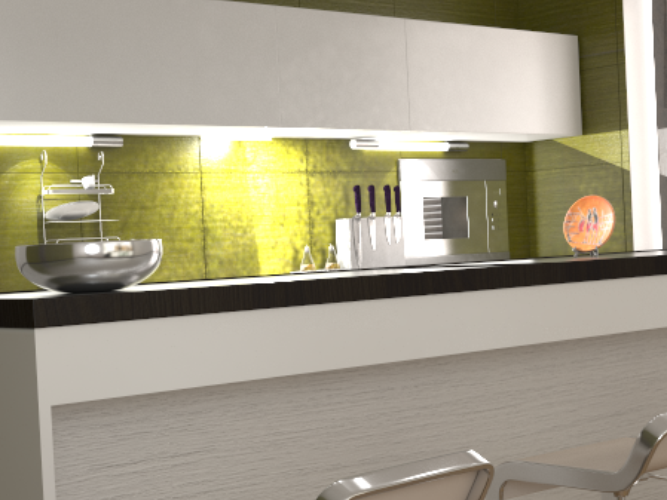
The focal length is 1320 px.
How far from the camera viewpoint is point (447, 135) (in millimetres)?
5437

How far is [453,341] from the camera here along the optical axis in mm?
3058

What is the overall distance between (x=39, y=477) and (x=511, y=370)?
154 cm

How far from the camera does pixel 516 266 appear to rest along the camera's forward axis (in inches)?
126

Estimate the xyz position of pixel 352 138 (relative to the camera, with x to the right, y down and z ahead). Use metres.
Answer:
(0.08, -0.45, 5.32)

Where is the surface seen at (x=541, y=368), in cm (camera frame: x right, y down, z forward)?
(56, 32, 358)

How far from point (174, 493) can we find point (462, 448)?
90 cm

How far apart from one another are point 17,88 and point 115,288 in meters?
1.44

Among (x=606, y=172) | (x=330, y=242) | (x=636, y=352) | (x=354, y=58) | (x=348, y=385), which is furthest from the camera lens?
(x=606, y=172)

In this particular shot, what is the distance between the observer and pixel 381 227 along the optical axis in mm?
5234

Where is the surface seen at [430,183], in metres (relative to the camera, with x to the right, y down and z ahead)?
(0.41, -0.28, 5.63)

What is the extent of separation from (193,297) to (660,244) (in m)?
3.63

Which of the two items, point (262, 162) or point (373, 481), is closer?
point (373, 481)

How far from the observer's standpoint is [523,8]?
6.04m

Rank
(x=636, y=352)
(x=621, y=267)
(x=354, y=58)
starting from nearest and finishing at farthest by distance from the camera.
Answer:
(x=621, y=267), (x=636, y=352), (x=354, y=58)

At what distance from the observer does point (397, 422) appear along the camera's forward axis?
3215mm

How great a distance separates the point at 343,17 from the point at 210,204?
85 cm

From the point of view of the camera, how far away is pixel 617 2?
5.67 metres

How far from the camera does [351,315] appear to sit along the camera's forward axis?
285 cm

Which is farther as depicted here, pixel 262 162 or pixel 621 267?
pixel 262 162

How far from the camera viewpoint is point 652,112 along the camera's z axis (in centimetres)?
577

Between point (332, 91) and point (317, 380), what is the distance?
78.5 inches
